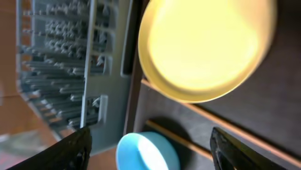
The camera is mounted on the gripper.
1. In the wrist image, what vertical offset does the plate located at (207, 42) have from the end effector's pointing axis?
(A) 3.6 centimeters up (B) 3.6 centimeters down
A
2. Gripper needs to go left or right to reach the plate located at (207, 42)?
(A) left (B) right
B
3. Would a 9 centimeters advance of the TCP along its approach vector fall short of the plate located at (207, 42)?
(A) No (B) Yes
B
